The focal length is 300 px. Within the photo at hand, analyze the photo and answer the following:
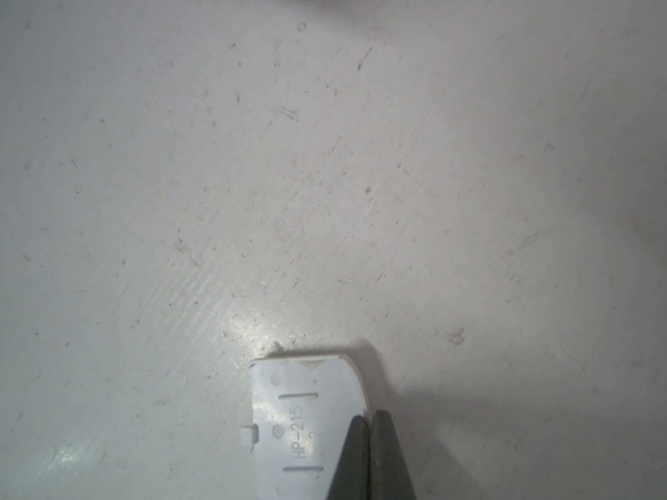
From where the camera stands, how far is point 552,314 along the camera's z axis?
0.084 m

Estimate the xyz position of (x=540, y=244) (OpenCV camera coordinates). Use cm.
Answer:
(6.5, -0.2, 8.7)

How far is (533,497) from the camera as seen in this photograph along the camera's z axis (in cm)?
8.0

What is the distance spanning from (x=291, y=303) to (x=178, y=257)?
52mm

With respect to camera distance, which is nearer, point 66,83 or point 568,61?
point 568,61

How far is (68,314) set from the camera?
0.137 metres

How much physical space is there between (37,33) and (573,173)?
239mm

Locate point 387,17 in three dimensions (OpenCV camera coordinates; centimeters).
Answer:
(2.0, -7.9, 11.0)

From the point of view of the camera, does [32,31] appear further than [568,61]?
Yes

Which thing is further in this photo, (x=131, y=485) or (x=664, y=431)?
(x=131, y=485)

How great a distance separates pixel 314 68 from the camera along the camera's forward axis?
0.381 feet

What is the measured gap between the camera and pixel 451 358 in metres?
0.091

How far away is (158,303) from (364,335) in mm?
85

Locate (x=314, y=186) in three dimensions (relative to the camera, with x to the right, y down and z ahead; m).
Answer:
(-0.006, -0.021, 0.111)

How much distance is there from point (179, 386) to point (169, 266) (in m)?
0.045

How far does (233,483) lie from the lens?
0.353 ft

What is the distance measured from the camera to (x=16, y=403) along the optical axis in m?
0.141

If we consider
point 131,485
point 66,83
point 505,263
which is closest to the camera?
point 505,263

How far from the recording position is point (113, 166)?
13.9 cm

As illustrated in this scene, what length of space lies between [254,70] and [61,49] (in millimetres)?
103

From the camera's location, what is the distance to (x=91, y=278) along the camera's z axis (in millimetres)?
136

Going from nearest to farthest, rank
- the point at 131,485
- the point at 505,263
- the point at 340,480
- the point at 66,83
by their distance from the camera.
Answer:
the point at 340,480 < the point at 505,263 < the point at 131,485 < the point at 66,83

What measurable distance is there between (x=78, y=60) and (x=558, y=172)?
20.6 cm
